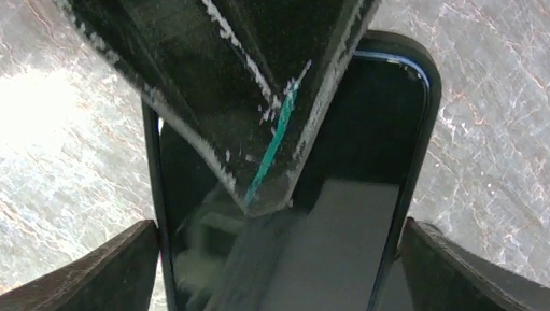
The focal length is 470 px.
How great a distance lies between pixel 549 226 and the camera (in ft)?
1.393

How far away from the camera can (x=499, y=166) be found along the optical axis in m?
0.413

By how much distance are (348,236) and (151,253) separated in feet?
0.196

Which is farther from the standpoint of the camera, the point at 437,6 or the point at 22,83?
the point at 437,6

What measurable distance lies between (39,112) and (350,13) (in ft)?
1.036

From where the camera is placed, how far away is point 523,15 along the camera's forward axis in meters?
0.413

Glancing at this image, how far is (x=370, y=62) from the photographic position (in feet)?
0.367

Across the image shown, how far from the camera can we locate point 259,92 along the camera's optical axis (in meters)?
0.104

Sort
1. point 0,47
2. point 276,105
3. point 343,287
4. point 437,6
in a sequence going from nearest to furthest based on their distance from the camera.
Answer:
point 276,105 → point 343,287 → point 0,47 → point 437,6

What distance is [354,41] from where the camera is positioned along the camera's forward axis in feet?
0.312

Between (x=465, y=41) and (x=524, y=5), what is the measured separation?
0.067 m

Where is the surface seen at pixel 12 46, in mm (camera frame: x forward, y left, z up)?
(341, 189, 78)

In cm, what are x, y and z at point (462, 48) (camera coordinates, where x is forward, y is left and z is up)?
(40.3, -16.3, 9.3)

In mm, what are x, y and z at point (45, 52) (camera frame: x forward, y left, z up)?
(345, 167, 75)

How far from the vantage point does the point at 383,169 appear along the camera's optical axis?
4.98 inches

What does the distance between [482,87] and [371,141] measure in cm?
33.1

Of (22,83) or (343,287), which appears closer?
(343,287)

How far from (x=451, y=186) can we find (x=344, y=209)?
30.4 cm

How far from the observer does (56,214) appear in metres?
0.349

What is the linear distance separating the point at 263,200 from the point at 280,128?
0.023 meters

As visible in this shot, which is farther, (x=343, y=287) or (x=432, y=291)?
(x=343, y=287)

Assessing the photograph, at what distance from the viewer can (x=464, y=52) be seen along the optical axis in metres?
0.404

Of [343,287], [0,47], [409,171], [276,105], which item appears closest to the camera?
[276,105]
